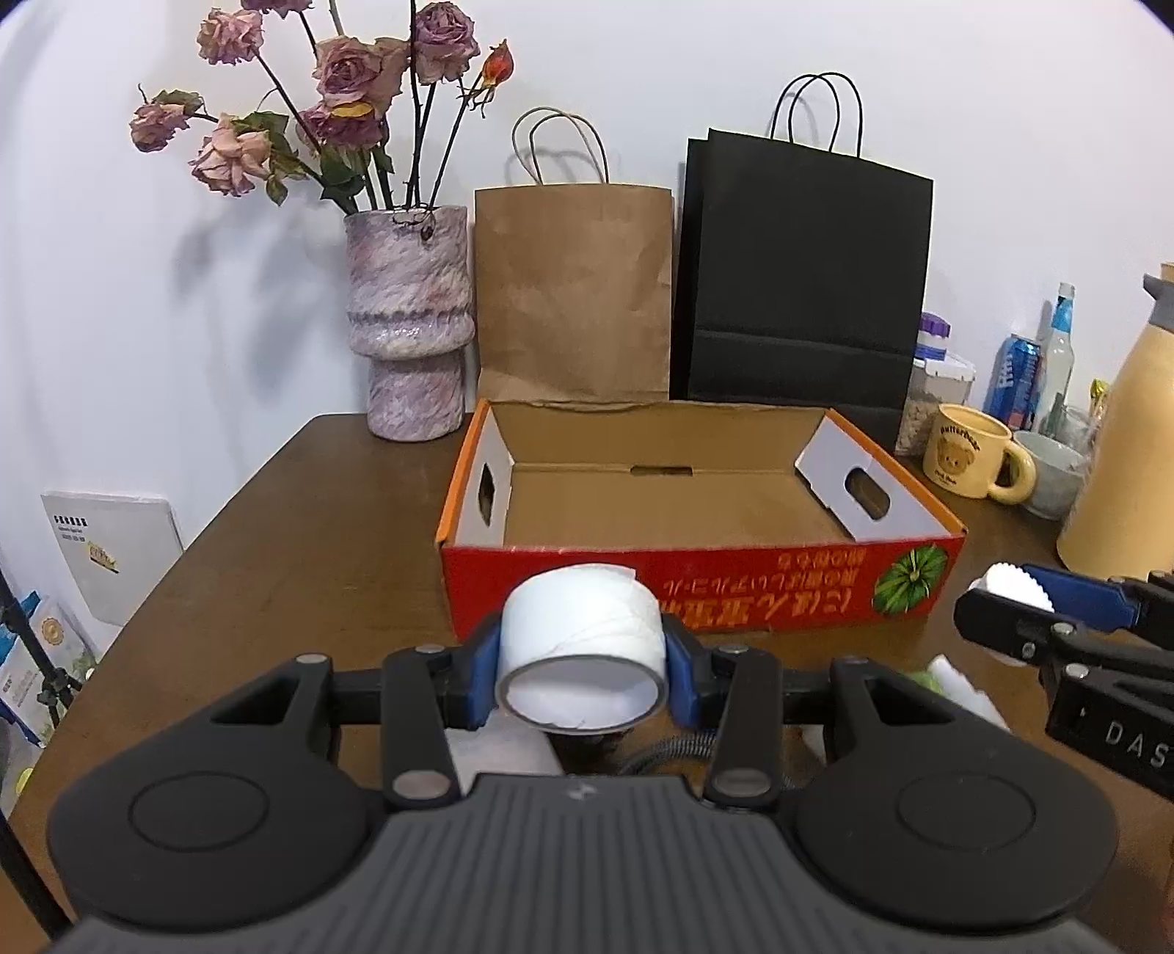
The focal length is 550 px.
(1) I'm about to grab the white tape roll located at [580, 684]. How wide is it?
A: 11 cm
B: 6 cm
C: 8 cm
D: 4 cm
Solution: D
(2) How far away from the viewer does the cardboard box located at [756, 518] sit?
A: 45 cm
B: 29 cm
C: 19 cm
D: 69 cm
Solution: A
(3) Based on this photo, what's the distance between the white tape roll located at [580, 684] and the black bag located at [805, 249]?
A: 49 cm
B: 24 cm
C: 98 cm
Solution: A
